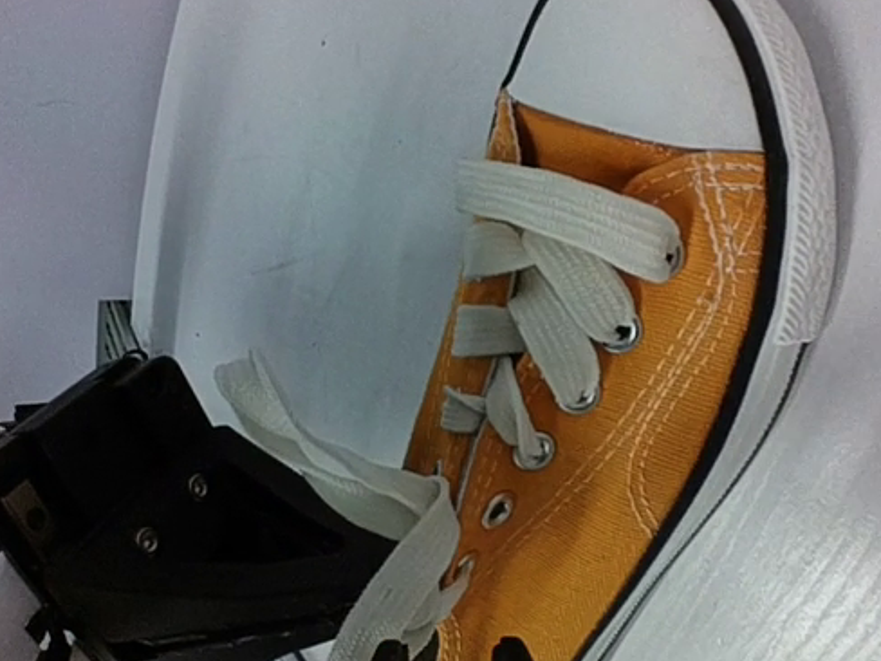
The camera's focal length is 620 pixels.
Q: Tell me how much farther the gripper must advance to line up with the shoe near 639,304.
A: 0.047 m in the pointing direction.
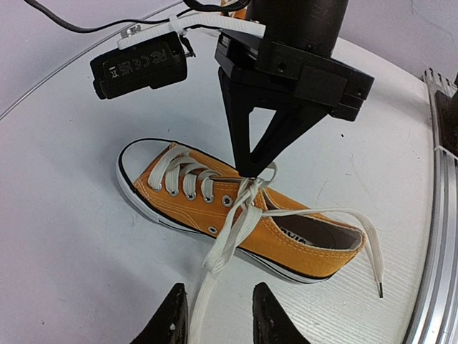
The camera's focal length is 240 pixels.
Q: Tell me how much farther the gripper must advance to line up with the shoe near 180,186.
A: 0.123 m in the pointing direction.
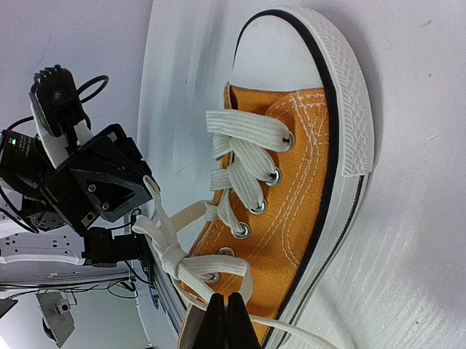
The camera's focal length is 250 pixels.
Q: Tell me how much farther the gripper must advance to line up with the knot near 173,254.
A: 0.033 m in the pointing direction.
